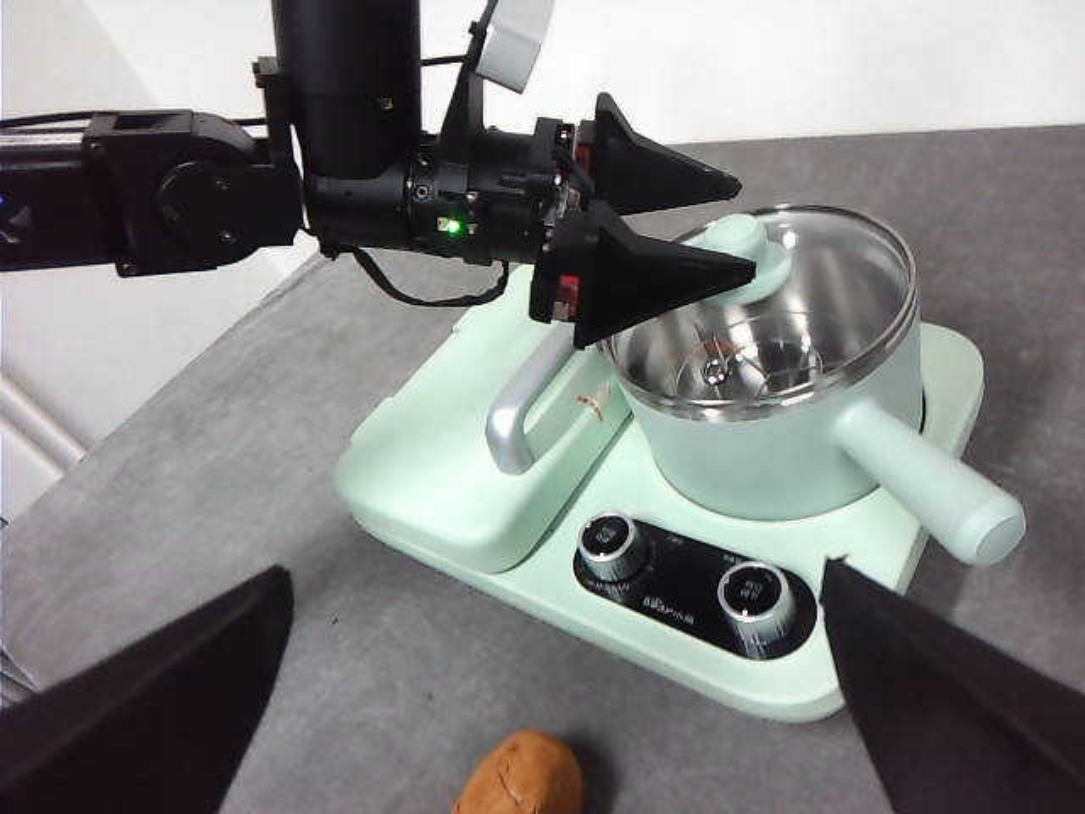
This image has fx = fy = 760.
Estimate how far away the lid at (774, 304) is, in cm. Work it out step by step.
True size ≈ 15.3 cm
Opposite edges: (615, 366), (909, 253)
Size in the image = √((909 - 615)² + (366 - 253)²) = 315 px
Depth = focal length × true size / size in the image = 760 × 15.3 / 315 = 36.9 cm
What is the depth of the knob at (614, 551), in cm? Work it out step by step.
True size ≈ 3.7 cm
Opposite edges: (593, 517), (630, 577)
Size in the image = √((630 - 593)² + (577 - 517)²) = 70 px
Depth = focal length × true size / size in the image = 760 × 3.7 / 70 = 40.2 cm
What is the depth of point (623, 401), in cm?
48.5
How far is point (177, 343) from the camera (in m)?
1.589
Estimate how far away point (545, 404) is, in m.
0.458
